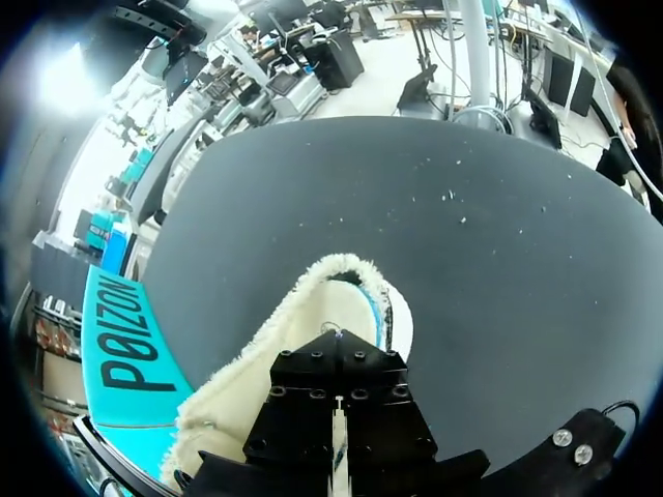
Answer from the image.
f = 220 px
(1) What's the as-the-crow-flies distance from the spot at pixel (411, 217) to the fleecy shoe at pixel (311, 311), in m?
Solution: Best guess: 0.103 meters.
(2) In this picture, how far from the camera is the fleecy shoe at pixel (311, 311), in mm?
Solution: That's 121 millimeters.
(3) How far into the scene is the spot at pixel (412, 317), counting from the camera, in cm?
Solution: About 13.8 centimeters from the camera.
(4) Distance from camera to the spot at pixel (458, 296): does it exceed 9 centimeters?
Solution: Yes.
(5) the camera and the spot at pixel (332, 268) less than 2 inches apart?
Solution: No.
